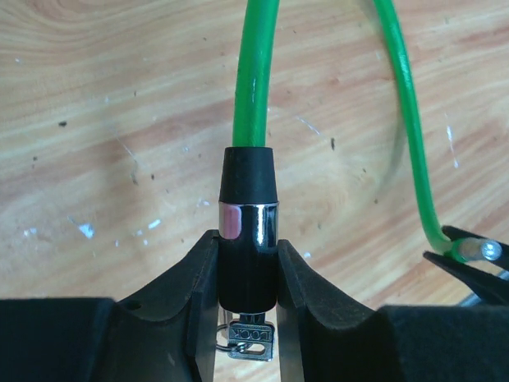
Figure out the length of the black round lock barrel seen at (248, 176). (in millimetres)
56 mm.
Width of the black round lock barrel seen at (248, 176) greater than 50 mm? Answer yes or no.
No.
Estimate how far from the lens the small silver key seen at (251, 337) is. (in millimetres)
126 mm.
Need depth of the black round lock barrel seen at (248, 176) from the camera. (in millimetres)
119 mm.
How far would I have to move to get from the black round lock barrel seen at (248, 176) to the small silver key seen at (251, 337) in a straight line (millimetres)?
57 mm.
